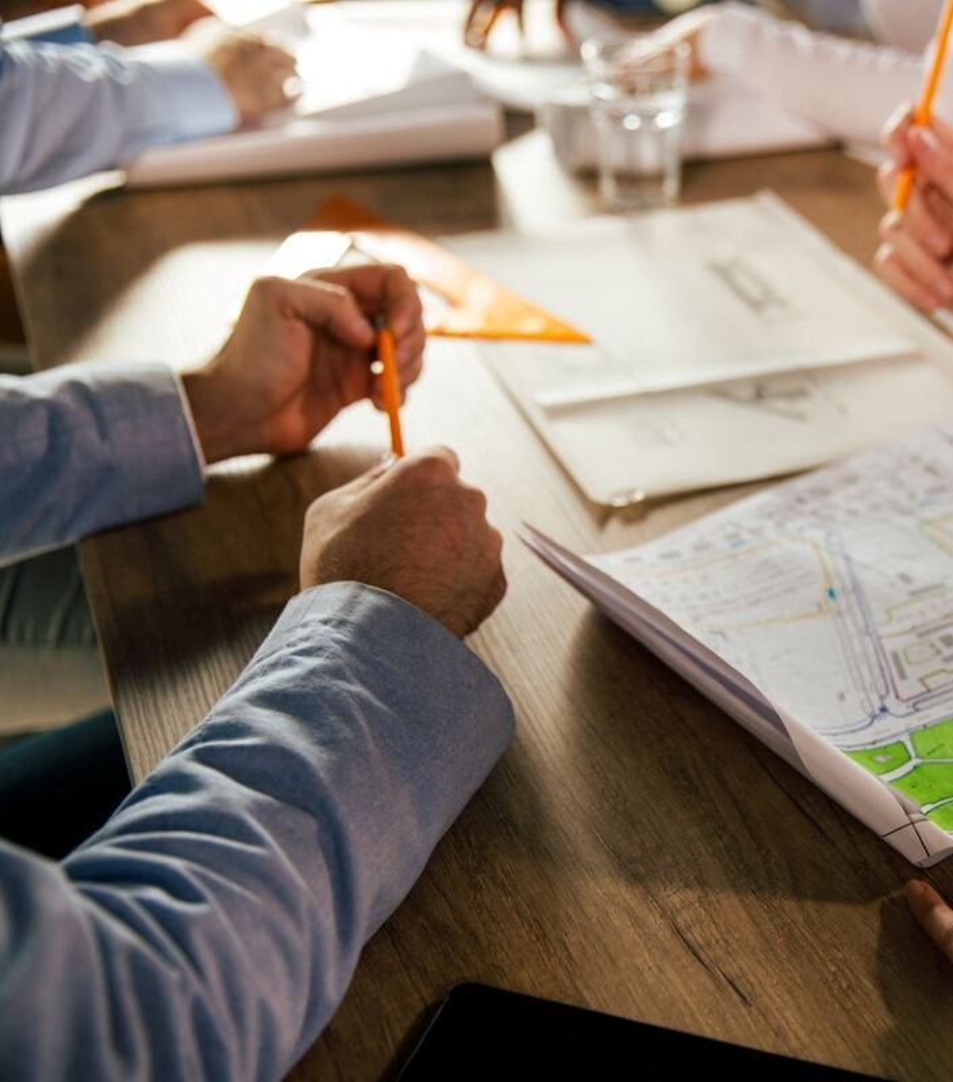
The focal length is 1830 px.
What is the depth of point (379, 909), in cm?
80.3
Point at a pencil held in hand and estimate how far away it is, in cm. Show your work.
Position in the image: (389, 382)
Opposite edges: (381, 317), (399, 457)
Apparent span = sqrt((399 - 381)^2 + (457 - 317)^2) = 141 px
Real span: about 8.1 cm
Distance from the camera = focal length * real span / apparent span = 1830 * 8.1 / 141 = 105.1 cm
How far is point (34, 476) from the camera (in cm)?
100.6
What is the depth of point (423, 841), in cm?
82.2
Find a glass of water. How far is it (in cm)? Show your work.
Position in the image: (638, 118)
Opposite edges: (636, 35), (641, 208)
Apparent span = sqrt((641 - 636)^2 + (208 - 35)^2) = 173 px
Real span: about 12.4 cm
Distance from the camera = focal length * real span / apparent span = 1830 * 12.4 / 173 = 131.2 cm
